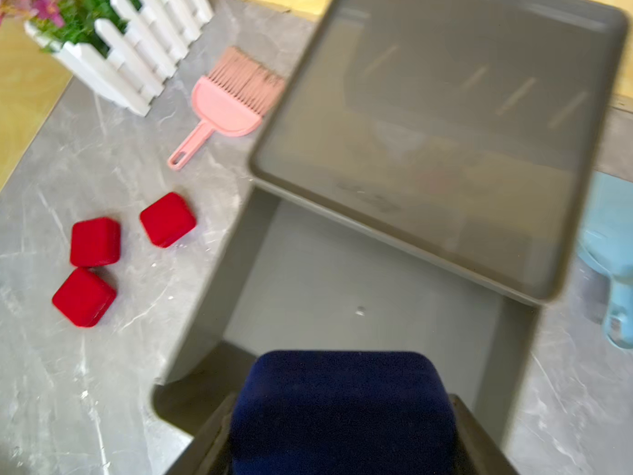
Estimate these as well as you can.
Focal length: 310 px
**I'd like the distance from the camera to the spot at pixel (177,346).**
20.8 centimetres

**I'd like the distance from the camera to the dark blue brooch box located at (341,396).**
7.7 centimetres

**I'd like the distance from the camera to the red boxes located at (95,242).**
43.0 centimetres

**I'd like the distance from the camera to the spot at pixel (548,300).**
15.6 centimetres

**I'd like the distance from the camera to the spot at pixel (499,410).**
17.3 centimetres

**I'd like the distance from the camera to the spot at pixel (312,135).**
20.8 centimetres

